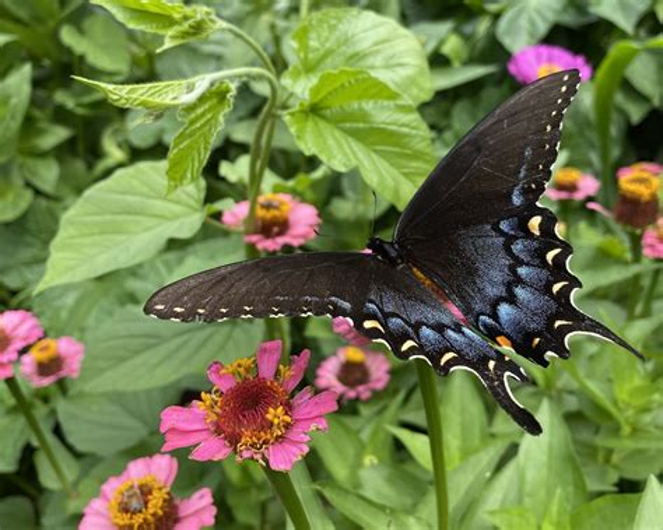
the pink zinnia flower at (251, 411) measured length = 3.8 cm
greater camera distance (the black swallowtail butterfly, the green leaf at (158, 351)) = The green leaf
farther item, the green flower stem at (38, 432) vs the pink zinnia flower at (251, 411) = The green flower stem
